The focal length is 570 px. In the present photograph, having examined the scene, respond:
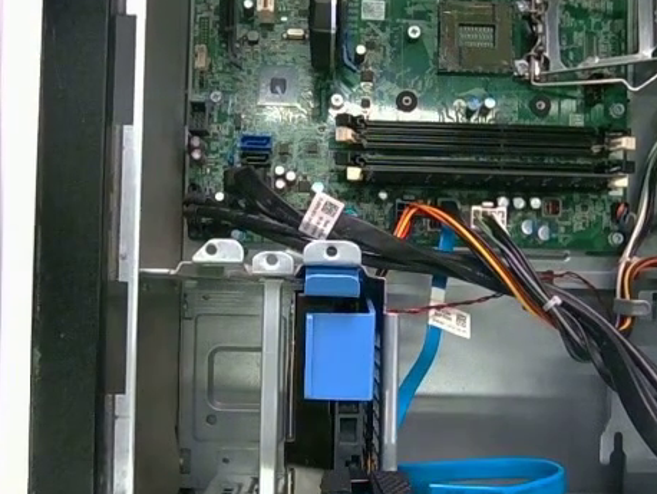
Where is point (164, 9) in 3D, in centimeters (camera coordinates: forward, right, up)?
(26.4, -7.5, 10.8)

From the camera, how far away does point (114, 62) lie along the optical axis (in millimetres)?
164

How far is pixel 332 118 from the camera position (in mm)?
321

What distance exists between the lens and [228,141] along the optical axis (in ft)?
1.043

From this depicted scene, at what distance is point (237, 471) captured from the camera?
316 mm

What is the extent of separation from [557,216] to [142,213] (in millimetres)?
236

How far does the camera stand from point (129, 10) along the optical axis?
0.167 m

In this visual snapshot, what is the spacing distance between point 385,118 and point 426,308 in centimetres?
11.3

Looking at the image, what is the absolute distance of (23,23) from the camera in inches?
13.43

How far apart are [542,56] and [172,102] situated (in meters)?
0.204

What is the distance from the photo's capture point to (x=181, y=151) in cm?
30.8

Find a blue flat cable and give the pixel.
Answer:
(485,480)

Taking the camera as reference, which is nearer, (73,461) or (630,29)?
(73,461)

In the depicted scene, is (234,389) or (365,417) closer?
(365,417)

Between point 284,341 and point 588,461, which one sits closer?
point 284,341

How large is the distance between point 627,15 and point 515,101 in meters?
0.078

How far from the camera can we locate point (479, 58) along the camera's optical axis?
32.5 cm

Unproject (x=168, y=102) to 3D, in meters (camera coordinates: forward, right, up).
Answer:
(0.277, -0.077, 0.069)
